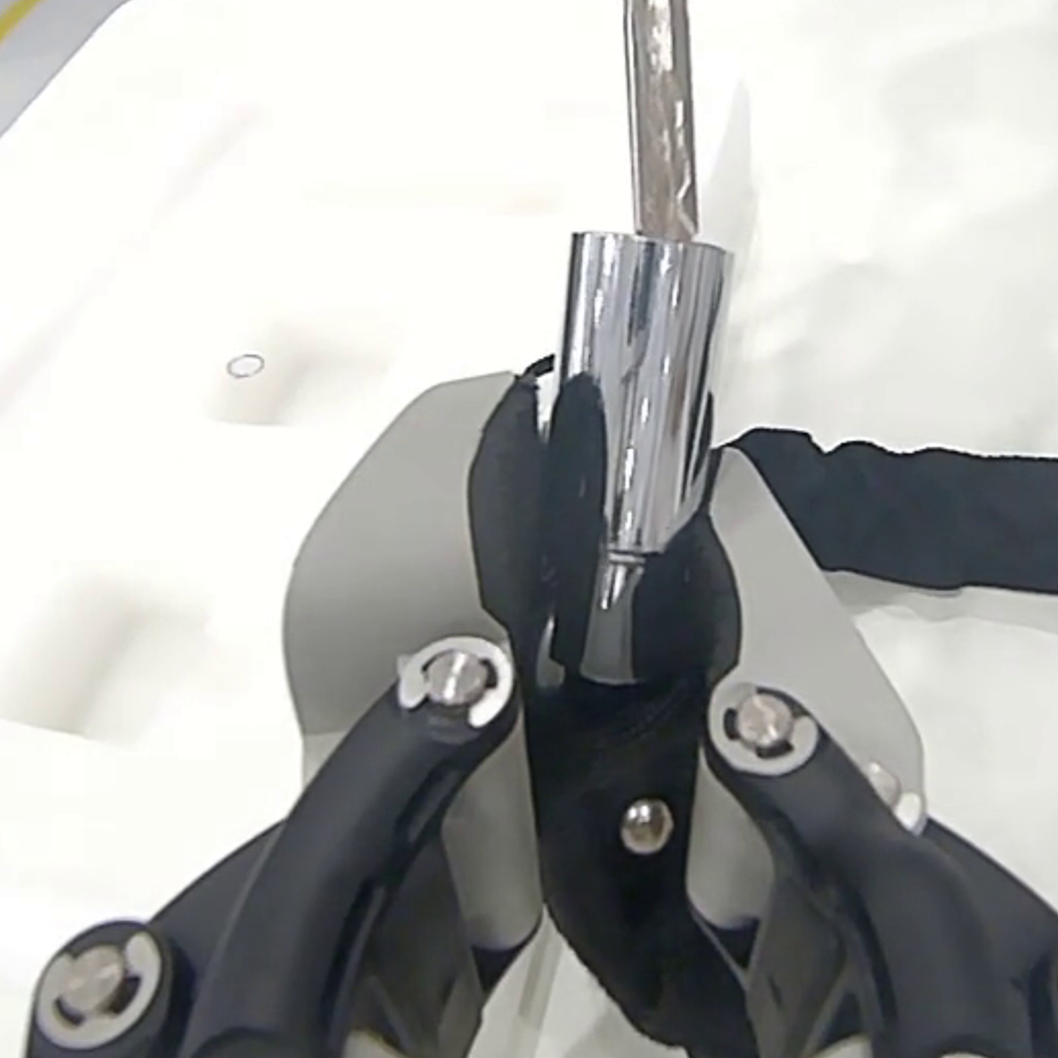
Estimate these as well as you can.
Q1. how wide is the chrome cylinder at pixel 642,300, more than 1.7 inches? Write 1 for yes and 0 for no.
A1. 0

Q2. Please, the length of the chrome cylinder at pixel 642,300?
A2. 1.9 inches

